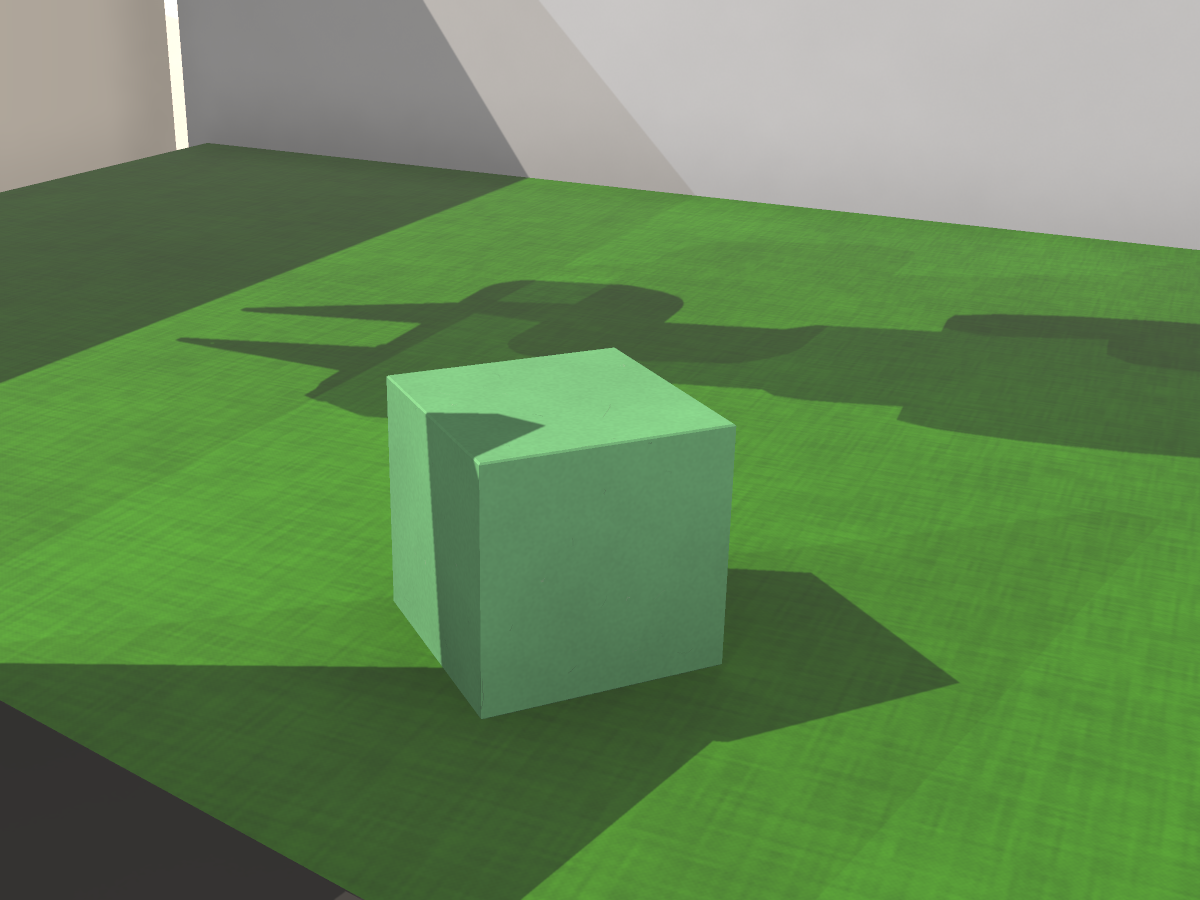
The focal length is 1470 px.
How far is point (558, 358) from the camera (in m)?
0.281
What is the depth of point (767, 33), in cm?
61.8
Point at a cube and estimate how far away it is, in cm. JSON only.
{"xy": [558, 525], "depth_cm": 24.1}
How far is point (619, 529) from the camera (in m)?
0.246
